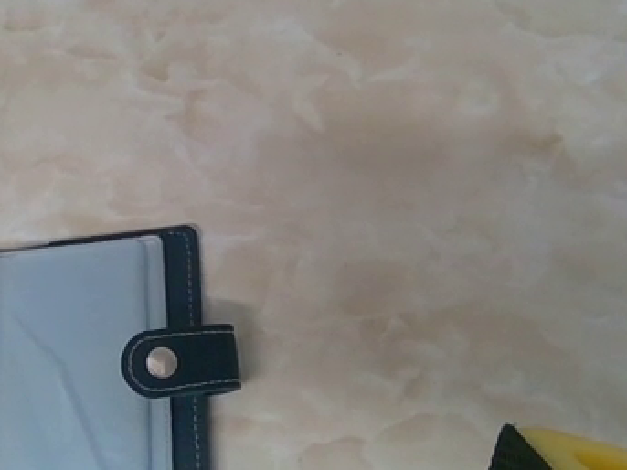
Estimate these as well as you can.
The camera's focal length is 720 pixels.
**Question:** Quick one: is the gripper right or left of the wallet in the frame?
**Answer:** right

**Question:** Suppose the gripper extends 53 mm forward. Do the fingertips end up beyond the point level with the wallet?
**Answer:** No

